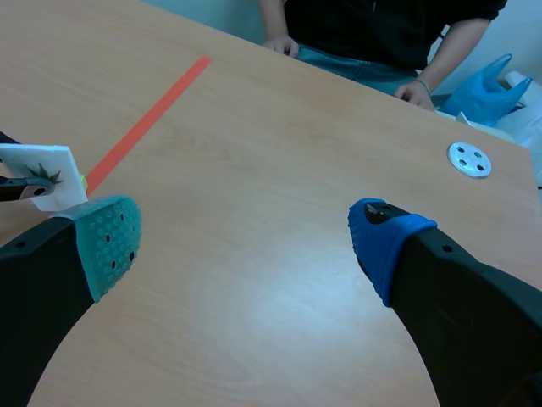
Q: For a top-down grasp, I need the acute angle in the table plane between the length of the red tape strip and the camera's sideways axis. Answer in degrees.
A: about 70 deg
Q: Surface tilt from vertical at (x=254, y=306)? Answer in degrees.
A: about 90 deg
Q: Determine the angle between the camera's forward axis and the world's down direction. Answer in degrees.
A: about 36 deg
